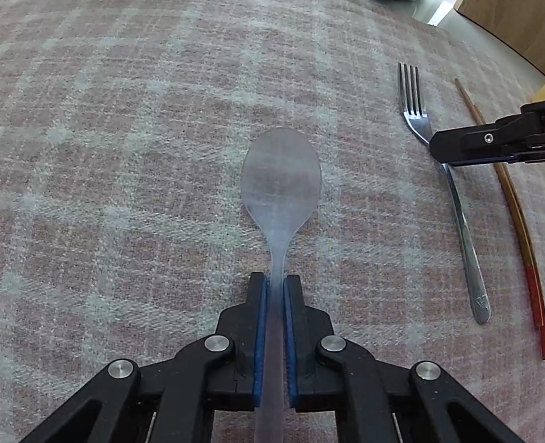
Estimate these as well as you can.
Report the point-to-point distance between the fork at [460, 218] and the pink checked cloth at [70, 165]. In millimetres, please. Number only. 219
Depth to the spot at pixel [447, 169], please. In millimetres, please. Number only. 176
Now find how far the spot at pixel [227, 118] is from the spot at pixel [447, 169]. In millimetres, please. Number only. 142
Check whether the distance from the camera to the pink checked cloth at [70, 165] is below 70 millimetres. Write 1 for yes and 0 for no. 0
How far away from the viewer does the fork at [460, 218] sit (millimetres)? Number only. 165
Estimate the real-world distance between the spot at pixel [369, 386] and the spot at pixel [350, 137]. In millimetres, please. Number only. 137
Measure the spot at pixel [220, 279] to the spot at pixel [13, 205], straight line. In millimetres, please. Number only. 110
